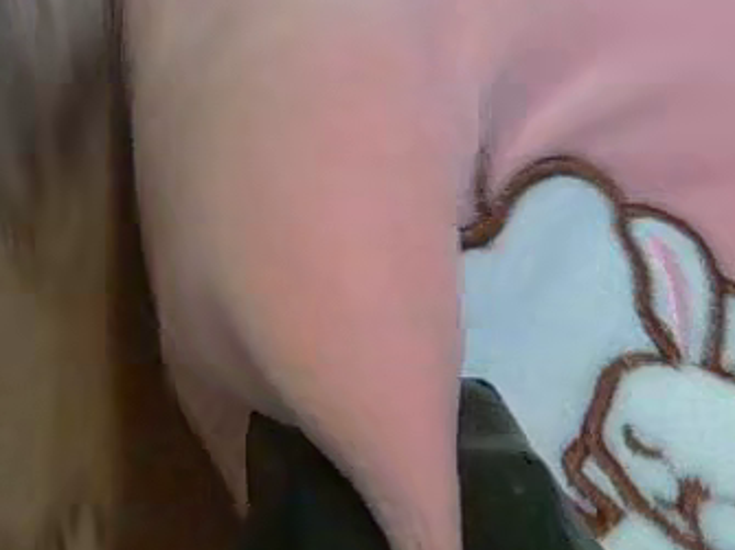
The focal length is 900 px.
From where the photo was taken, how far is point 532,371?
110 millimetres

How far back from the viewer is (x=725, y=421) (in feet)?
0.367

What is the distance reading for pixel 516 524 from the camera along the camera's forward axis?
0.065 m

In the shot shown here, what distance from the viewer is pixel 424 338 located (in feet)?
0.243

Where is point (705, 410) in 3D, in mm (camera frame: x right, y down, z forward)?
(41, 17, 112)

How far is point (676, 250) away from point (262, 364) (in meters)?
0.072

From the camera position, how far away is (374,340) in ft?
0.237

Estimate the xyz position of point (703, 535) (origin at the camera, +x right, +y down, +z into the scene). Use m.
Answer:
(0.039, 0.030, 0.104)

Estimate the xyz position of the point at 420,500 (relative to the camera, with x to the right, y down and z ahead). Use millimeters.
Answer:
(4, 17, 65)

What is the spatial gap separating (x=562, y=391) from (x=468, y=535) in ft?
0.157

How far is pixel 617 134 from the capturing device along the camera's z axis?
13.0cm

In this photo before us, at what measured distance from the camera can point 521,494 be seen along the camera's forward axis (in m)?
0.068

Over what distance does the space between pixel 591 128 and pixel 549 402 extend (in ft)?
0.139

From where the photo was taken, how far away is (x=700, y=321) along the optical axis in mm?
118

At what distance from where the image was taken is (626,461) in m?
0.107
